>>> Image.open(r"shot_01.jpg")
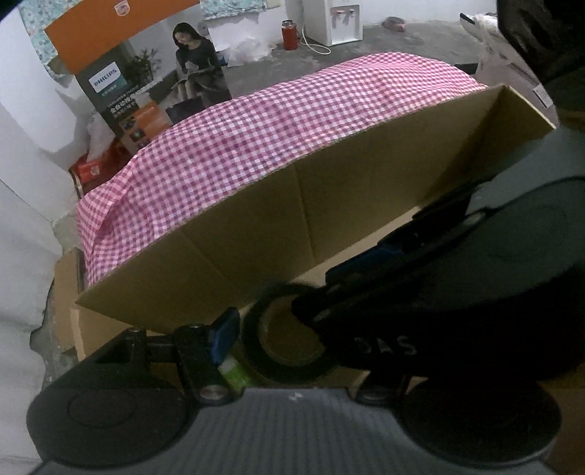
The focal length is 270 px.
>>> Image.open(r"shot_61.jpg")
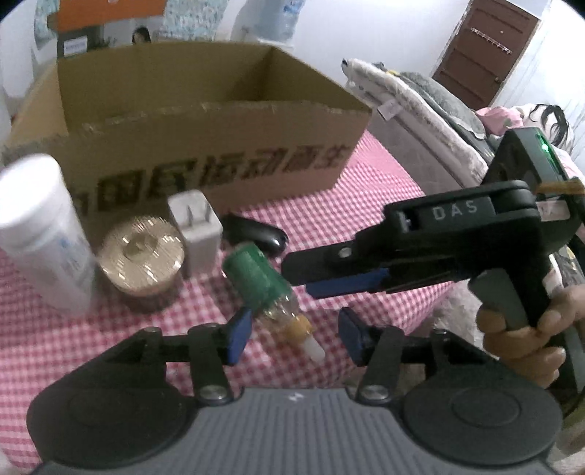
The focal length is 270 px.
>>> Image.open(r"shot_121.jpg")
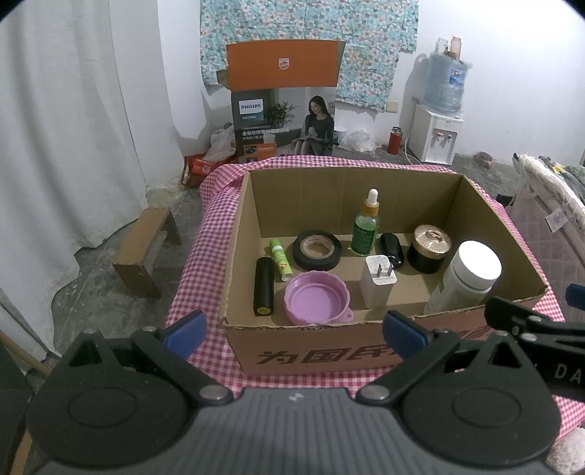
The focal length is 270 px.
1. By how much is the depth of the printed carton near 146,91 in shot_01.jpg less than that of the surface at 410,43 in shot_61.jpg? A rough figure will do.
127 cm
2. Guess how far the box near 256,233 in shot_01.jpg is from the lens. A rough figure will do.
14 cm
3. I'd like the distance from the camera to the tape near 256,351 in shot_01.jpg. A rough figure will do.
17 cm
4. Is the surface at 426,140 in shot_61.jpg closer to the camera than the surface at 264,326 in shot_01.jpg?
no
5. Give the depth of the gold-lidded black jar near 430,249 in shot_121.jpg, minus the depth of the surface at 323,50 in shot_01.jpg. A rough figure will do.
-89 cm
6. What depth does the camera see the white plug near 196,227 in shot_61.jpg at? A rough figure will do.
17 cm
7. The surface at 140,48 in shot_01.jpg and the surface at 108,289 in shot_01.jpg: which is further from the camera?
the surface at 140,48 in shot_01.jpg
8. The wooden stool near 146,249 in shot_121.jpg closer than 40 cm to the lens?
no
